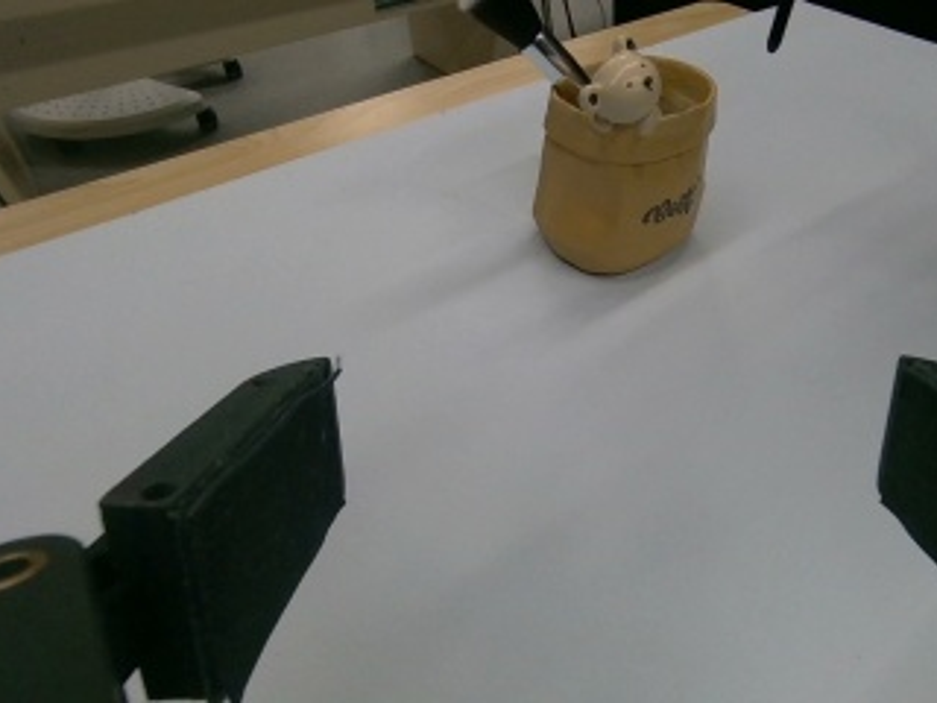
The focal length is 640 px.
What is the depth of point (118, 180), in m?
0.42
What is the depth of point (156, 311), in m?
0.29
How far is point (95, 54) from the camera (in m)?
1.16
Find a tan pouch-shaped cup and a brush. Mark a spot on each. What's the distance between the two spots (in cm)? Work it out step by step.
Tan pouch-shaped cup: pixel (619, 186), depth ≈ 27.7 cm
Brush: pixel (551, 51), depth ≈ 26.8 cm
Gap in the image plane ≈ 6.2 cm
Depth gap = 27.7 - 26.8 = 0.9 cm
Straight-line distance = √(gap in the image plane² + depth gap²) = √(6.2² + 0.9²) = 6.3 cm
